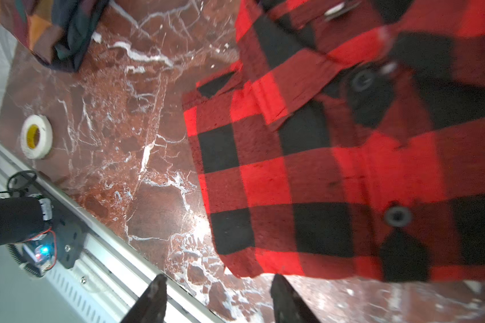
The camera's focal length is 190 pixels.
In image coordinates, is the end effector's position left of the red-and-black check cloth shirt at pixel (343,131)? Write 1 for yes and 0 for no. 1
Relative to the dark button at pixel (398,216), where is the red-and-black check cloth shirt at pixel (343,131) along the camera's left/right, up/down and forward/back axes? In cm, please. No need to be exact. 2 cm to the left, 5 cm up, 2 cm forward
